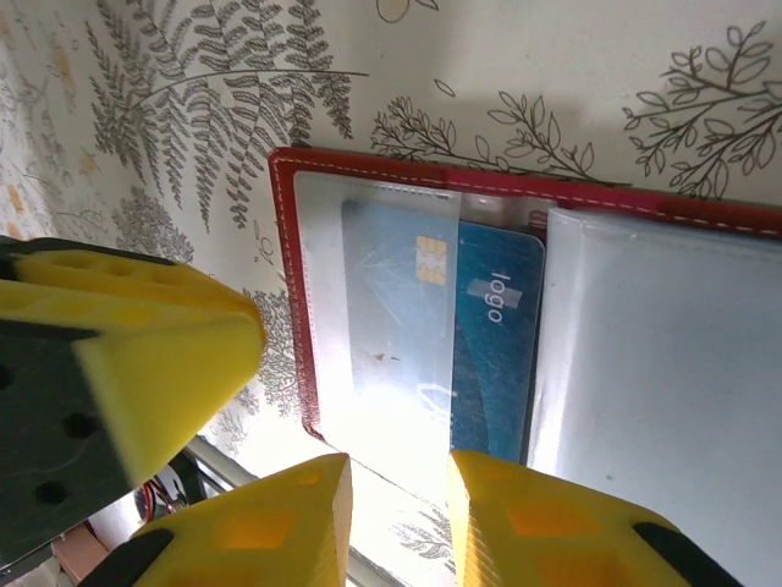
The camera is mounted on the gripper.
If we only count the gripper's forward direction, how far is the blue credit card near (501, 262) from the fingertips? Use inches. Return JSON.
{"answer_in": 0.9}
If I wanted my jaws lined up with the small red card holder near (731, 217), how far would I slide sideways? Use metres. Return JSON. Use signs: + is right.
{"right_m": 0.053}
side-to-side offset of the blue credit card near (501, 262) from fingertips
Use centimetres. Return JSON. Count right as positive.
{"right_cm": 2.1}
